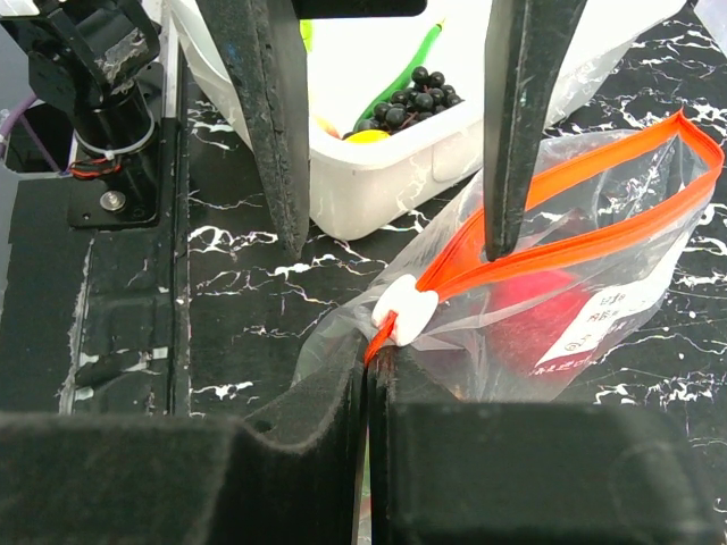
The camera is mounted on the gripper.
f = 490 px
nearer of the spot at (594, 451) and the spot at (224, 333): The spot at (594, 451).
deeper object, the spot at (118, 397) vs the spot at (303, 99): The spot at (118, 397).
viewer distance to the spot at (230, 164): 47 cm.
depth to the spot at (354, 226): 40 cm.
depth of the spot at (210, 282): 41 cm.
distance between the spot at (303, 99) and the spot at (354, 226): 27 cm.
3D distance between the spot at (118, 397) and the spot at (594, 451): 39 cm.
